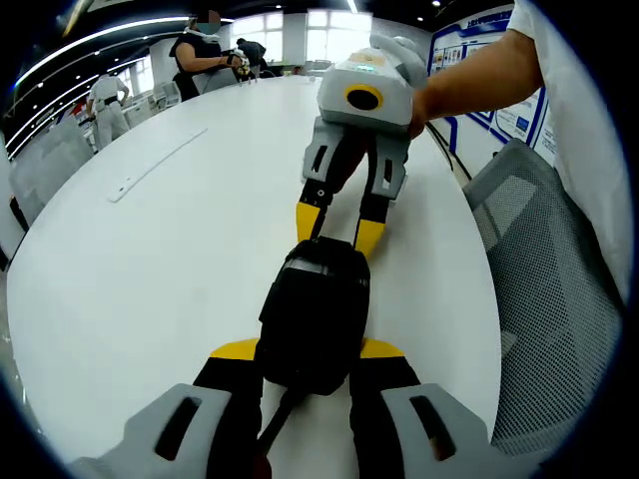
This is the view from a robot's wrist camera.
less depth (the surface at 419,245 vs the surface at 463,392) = The surface at 463,392.
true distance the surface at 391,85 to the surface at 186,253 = 236 mm.
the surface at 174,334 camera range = 137 mm.
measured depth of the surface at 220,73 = 958 mm.
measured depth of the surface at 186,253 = 191 mm.
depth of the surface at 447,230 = 237 mm.
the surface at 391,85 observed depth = 105 mm.
